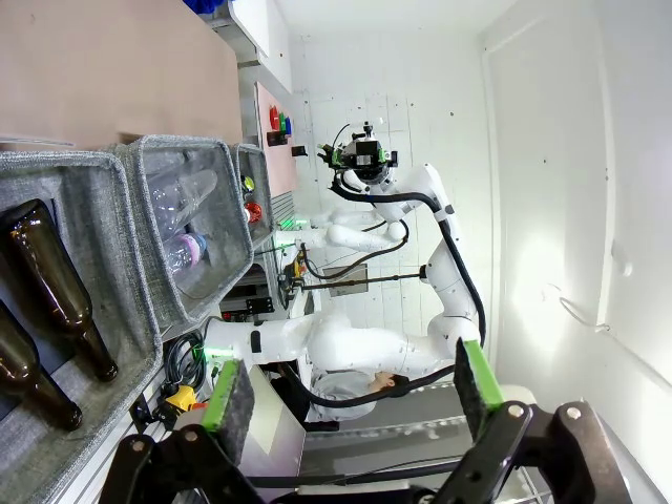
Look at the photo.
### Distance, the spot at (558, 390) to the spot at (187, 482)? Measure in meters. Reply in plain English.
A straight line from the spot at (558, 390) to the spot at (187, 482) would be 3.2 metres long.

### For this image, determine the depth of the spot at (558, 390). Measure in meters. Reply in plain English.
The spot at (558, 390) lies at roughly 2.6 metres from the camera.

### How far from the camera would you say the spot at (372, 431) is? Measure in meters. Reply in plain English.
From the lens, the spot at (372, 431) is about 3.5 metres away.

